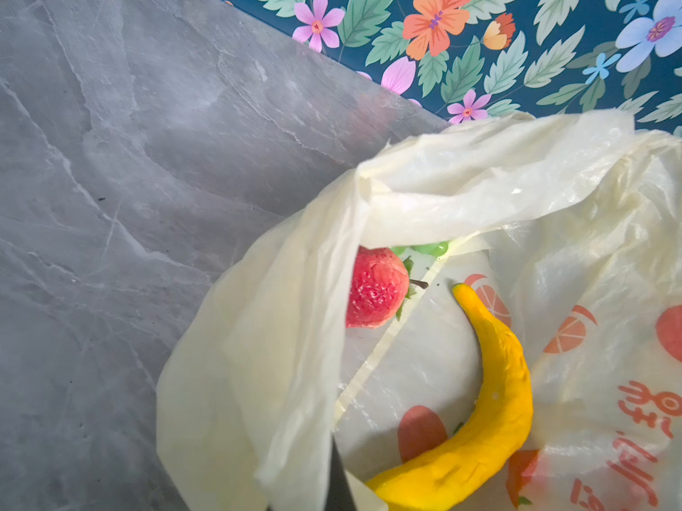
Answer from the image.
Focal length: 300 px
Give me the direct distance from point (136, 133) to the banana located at (497, 409). I need it in mm. Just the number.
293
Please estimate how far point (121, 506) lies from point (367, 426). I need it in mm. Just the number.
128
What depth does the camera see the banana located at (497, 409) at in mm? Just the number.
202
what depth is point (367, 426) at
I need it in mm. Just the number.
186
Estimate how far from the lens point (136, 133) is. I need it in mm. Just the number.
193
how much further is point (627, 204) than point (121, 506) from the cam
I need it in mm. Just the number.
113
What's the distance to point (224, 225) from the camera position in mm? Just the number.
197
What's the range from the camera to point (62, 507) in mm? Just the number.
107
